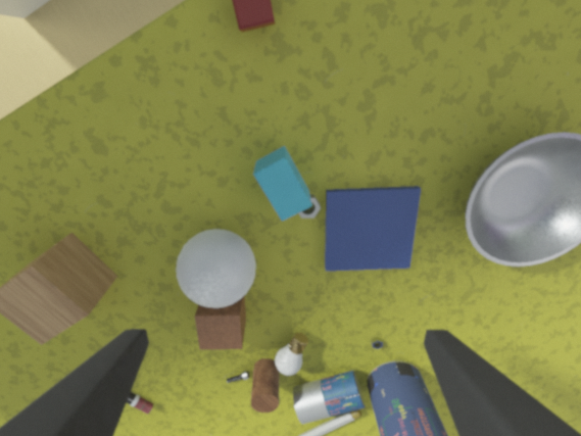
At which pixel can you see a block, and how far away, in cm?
(282, 184), 22.0 cm

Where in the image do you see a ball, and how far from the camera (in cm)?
[215,268], 22.2 cm

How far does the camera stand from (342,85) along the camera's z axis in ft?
0.741

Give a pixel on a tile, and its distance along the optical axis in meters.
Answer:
(370, 228), 0.264 meters

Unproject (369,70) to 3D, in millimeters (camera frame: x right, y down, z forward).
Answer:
(51, -95, 223)

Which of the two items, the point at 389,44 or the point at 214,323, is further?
the point at 214,323

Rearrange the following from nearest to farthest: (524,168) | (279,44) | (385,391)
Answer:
(279,44), (524,168), (385,391)

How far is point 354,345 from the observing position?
12.70 inches

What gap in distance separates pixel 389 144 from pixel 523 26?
0.104 m

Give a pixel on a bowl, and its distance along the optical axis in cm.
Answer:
(539, 199), 26.0 cm

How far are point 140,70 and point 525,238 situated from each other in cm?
30.1

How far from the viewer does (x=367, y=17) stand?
210 mm

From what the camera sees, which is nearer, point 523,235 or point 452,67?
point 452,67

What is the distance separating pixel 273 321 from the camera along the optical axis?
1.010ft

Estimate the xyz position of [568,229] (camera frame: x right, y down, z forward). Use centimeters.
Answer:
(20.3, 0.8, 25.4)

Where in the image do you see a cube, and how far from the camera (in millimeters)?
(252,5), 188 millimeters

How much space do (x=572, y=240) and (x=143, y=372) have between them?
0.381m

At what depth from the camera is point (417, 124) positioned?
23.8 centimetres

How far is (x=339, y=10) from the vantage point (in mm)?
208

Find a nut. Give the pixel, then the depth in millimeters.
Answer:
(312, 210), 257 millimeters

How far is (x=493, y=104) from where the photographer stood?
23.4 cm

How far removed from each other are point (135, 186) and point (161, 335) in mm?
145

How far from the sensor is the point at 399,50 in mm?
218
